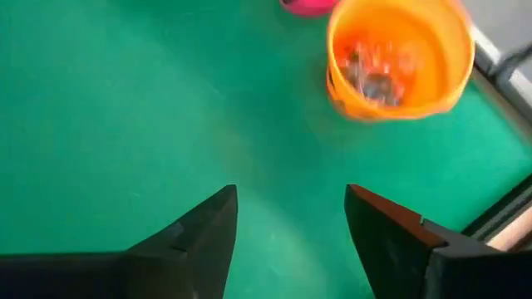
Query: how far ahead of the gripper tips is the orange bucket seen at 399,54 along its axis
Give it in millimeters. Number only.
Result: 260
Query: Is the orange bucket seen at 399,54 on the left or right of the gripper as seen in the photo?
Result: right
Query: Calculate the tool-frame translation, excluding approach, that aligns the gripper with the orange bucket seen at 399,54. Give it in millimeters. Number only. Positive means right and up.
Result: (148, 50)
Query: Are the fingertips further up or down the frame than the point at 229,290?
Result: up
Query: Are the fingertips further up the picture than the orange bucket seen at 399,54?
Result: no
